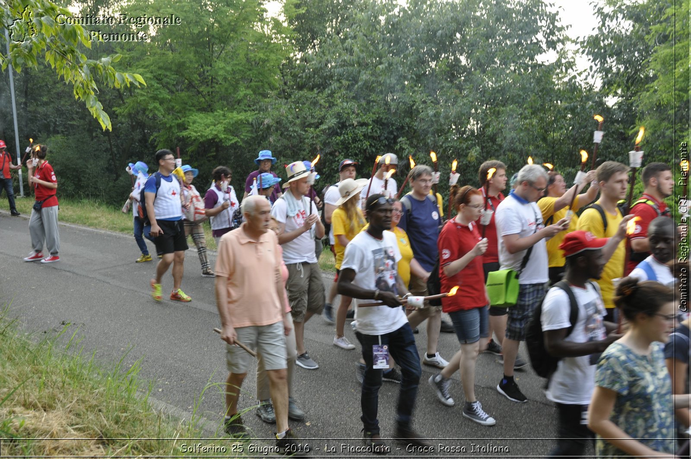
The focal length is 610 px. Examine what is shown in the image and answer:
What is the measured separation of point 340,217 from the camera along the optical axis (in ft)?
18.9

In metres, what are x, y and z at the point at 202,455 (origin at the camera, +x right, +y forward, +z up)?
(-0.85, 3.62, -1.34)

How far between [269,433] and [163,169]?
15.1 feet

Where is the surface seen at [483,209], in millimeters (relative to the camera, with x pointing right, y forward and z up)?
(1188, 5242, 171)

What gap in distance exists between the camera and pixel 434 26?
649 inches

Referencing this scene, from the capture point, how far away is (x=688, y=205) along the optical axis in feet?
13.4

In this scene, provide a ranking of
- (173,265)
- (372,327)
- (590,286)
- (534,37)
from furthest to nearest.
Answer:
(534,37), (173,265), (372,327), (590,286)

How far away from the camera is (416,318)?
568 cm

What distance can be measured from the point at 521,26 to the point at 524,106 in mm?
2389

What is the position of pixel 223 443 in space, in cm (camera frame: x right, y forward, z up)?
(-78, 391, -137)

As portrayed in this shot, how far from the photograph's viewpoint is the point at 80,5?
85.3 ft

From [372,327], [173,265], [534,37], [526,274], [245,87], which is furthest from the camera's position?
[245,87]

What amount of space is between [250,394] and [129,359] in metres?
1.45

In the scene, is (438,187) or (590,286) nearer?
(590,286)

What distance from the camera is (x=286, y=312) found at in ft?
14.8

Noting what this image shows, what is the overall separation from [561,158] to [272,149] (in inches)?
345

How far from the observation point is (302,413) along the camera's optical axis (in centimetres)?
468

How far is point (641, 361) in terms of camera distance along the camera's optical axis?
2.59 m

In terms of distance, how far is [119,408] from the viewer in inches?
159

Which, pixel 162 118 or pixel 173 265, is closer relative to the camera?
pixel 173 265

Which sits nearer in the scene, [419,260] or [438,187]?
[419,260]

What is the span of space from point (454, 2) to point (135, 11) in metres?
9.26

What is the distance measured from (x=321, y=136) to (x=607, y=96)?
7670 mm
